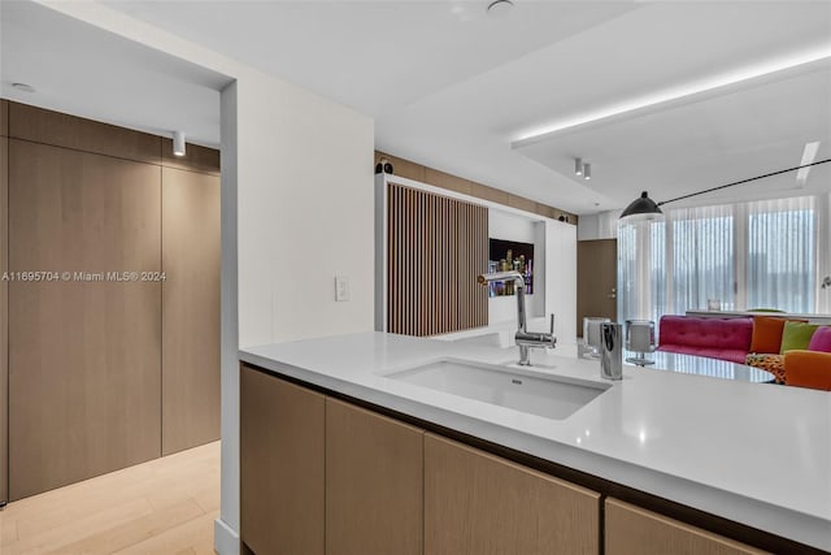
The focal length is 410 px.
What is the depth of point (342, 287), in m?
2.188
